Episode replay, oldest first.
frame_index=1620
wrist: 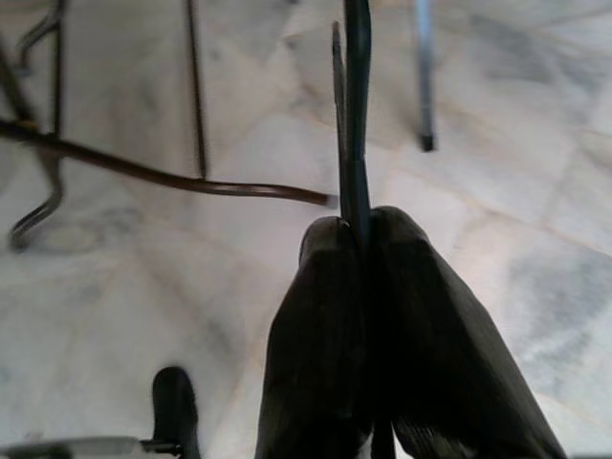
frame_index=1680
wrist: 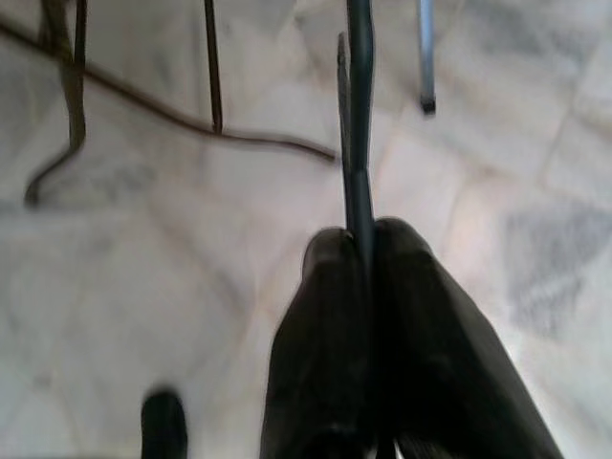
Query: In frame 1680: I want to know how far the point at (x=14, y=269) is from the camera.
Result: 79.9cm
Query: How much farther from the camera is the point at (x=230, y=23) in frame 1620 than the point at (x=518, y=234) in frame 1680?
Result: 18.5cm
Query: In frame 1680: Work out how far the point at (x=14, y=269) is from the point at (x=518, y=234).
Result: 98.2cm
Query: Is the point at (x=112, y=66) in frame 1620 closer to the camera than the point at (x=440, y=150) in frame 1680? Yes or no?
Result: no
